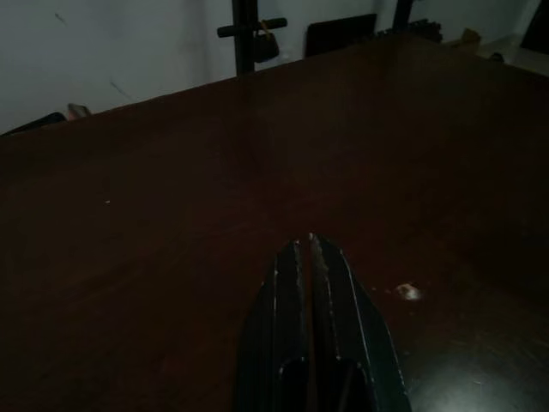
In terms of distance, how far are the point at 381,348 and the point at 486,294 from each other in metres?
0.18

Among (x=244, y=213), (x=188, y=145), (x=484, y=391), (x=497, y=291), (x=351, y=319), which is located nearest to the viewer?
(x=351, y=319)

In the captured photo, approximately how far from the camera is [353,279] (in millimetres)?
85

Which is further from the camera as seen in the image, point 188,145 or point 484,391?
point 188,145

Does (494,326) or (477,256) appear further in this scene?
(477,256)

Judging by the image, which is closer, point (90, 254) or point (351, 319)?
point (351, 319)

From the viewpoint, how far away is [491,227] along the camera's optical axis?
0.838ft

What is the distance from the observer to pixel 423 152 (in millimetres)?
331

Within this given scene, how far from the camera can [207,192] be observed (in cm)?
28.3

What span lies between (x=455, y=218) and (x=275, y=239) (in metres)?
0.14

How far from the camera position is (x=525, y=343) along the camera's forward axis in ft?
0.63

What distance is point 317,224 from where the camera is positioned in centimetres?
25.5

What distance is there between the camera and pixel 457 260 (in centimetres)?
23.0

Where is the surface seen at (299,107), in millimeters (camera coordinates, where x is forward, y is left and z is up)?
(402, -23, 117)

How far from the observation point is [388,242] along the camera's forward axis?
24.1 centimetres

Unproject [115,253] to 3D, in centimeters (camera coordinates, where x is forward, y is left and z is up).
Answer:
(23.4, 11.0, -2.9)

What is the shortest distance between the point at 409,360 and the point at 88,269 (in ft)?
0.65

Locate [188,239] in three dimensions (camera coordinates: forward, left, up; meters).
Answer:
(0.243, 0.063, -0.021)

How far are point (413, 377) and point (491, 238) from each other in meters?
0.12

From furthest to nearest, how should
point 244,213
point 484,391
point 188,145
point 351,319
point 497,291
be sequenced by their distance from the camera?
point 188,145 → point 244,213 → point 497,291 → point 484,391 → point 351,319

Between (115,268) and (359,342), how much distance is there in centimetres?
19.8

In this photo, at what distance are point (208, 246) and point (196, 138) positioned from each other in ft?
0.49

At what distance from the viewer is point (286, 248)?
98 millimetres
